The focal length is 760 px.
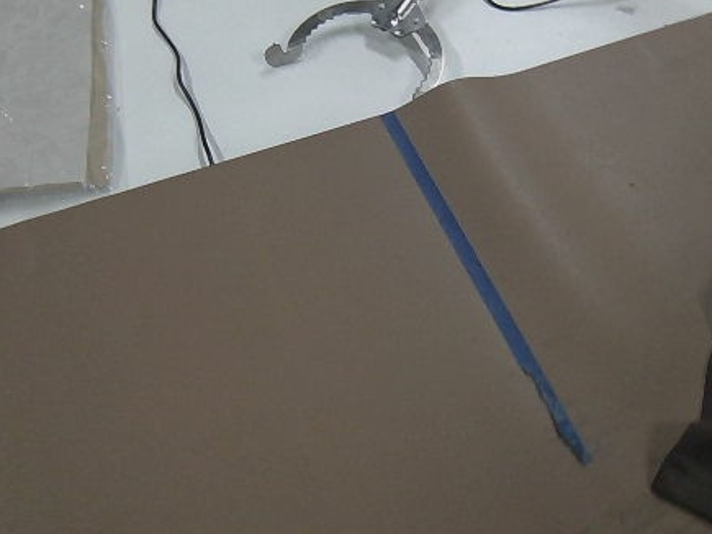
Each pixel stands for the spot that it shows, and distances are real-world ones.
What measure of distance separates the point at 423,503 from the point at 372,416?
0.051 metres

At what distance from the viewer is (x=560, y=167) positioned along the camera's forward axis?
0.479 metres

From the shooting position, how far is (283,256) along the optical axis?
449 mm

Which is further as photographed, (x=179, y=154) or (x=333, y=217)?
(x=179, y=154)

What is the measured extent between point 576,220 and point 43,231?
31.9 cm

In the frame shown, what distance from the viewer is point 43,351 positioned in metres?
0.422

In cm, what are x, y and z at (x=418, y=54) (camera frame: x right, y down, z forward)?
(5.6, -19.1, 67.9)

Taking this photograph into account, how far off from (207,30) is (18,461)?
444 mm

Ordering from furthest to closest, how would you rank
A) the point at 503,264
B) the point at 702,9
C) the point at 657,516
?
the point at 702,9 > the point at 503,264 > the point at 657,516

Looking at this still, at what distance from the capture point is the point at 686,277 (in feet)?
1.425

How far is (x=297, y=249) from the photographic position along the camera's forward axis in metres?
0.451

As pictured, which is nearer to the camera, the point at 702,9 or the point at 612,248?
the point at 612,248

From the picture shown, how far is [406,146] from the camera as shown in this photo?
490 millimetres

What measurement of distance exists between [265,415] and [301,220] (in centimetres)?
12.3

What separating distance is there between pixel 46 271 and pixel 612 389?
1.060 ft

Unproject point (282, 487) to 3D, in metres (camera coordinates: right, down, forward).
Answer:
(-0.036, 0.108, 0.379)

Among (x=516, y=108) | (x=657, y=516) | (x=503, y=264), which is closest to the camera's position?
(x=657, y=516)

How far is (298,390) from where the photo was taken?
0.405 m

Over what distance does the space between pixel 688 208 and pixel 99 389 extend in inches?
14.10

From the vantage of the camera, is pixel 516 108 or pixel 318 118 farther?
pixel 318 118

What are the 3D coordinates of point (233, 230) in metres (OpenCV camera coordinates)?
(-0.073, -0.022, 0.460)

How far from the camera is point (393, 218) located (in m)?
0.461

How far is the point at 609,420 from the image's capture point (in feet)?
1.279
